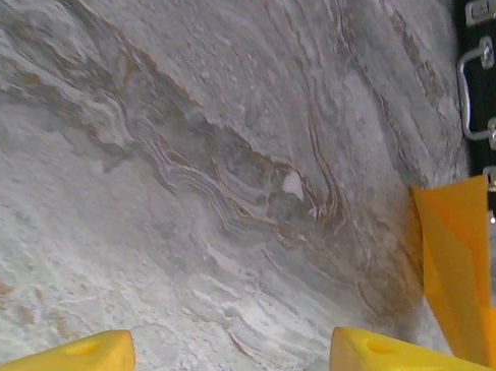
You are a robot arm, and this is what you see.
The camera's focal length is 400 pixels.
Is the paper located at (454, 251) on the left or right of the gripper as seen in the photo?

Right.

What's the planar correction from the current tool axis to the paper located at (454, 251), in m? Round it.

0.19 meters to the right / 0.12 meters down.

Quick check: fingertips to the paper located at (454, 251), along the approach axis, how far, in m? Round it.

0.22 meters.

